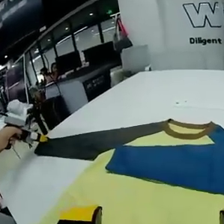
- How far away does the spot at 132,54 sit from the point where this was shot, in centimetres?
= 238.2
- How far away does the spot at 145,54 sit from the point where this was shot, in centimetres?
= 227.3
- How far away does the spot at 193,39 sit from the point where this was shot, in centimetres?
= 218.0
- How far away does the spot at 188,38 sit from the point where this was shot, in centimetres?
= 221.5
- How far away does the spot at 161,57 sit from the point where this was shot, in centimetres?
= 117.9
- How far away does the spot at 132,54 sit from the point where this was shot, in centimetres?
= 237.5
